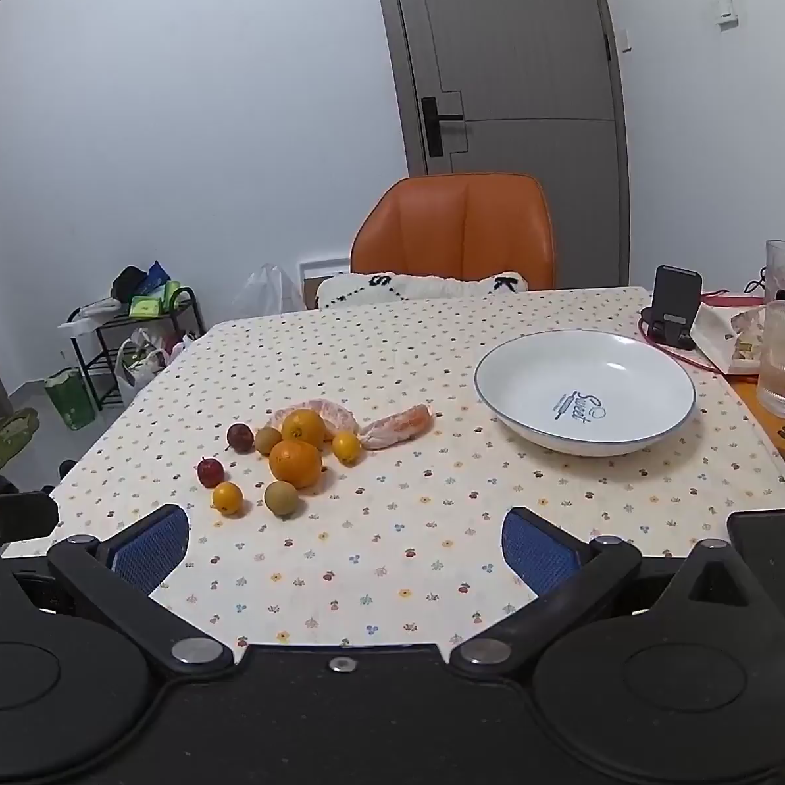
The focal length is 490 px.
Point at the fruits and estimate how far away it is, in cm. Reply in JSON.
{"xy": [292, 453], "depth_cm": 38.7}
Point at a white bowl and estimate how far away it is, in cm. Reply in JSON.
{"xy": [584, 389], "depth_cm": 44.4}
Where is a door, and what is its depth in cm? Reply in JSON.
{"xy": [513, 68], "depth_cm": 147.1}
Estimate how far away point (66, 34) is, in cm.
155.3
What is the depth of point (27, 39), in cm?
155.9
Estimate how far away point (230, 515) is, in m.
0.381
